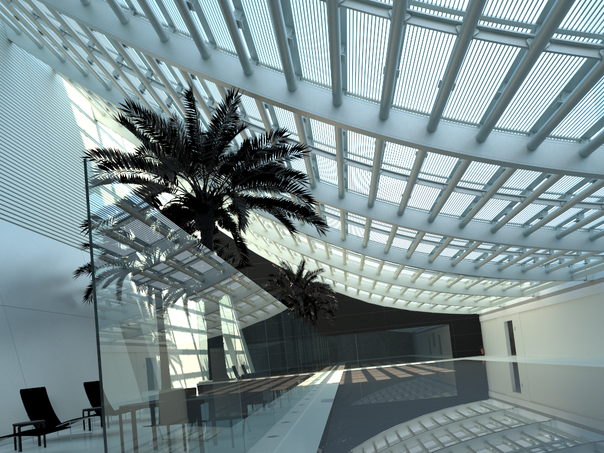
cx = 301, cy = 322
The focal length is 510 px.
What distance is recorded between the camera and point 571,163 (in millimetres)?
9659

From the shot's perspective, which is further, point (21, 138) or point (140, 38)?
point (21, 138)

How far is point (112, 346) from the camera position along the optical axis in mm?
3430

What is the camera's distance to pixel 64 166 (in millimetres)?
18668

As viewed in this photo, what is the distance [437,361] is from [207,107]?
94.0 feet

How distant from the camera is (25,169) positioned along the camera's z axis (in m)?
15.8

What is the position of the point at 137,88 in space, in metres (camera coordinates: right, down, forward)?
(-4.86, -6.90, 15.17)

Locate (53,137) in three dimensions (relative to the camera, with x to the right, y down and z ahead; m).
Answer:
(-8.97, -6.69, 18.60)

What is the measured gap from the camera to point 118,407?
342 cm

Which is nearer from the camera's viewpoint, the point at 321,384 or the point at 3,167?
the point at 3,167

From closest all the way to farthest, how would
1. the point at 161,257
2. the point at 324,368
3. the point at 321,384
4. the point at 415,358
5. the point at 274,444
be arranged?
the point at 161,257 < the point at 274,444 < the point at 321,384 < the point at 324,368 < the point at 415,358

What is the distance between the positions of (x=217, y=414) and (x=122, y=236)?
2712mm

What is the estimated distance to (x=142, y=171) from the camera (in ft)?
32.4

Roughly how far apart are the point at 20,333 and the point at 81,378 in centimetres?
261

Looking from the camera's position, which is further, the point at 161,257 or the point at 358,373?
the point at 358,373

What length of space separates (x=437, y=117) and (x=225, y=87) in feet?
14.4

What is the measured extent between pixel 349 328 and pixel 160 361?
36733 mm

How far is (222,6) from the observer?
8.29m

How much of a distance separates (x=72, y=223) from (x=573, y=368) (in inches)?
697

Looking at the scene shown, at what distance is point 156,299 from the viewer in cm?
432

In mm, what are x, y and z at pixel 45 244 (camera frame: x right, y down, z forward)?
(-7722, -2336, 15459)

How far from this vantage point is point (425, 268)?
859 inches

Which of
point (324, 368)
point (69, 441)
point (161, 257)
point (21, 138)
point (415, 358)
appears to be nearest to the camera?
point (161, 257)
